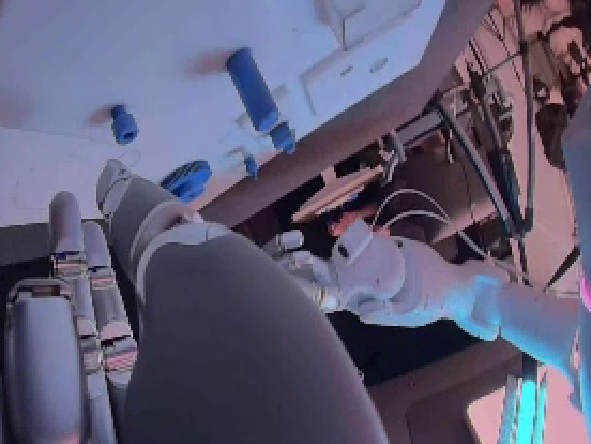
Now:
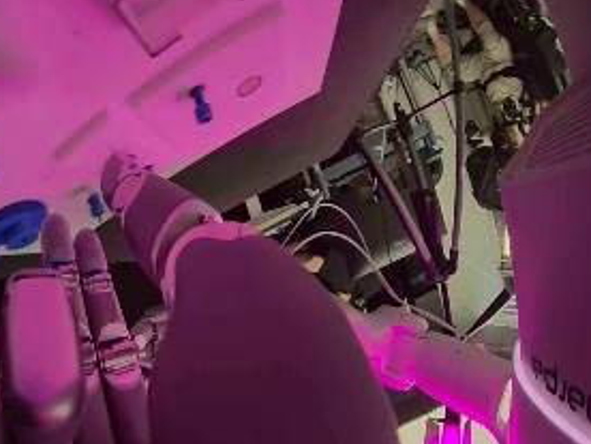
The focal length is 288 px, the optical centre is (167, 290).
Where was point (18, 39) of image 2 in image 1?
[265, 28]
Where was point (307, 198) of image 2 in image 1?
[381, 161]
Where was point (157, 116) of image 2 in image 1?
[315, 90]
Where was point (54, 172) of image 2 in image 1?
[228, 135]
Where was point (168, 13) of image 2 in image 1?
[363, 25]
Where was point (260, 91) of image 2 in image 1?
[384, 68]
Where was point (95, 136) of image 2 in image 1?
hidden
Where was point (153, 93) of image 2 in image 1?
[320, 73]
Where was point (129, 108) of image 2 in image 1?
[300, 83]
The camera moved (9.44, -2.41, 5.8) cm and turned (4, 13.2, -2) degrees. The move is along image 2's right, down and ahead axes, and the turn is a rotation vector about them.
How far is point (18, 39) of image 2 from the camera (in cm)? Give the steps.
Match in image 1: (265, 28)
Lens distortion: too large to triangulate
Estimated depth ~ 9.9 cm
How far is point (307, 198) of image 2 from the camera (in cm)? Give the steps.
Match in image 1: (381, 161)
Lens distortion: too large to triangulate
Estimated depth ~ 141.6 cm
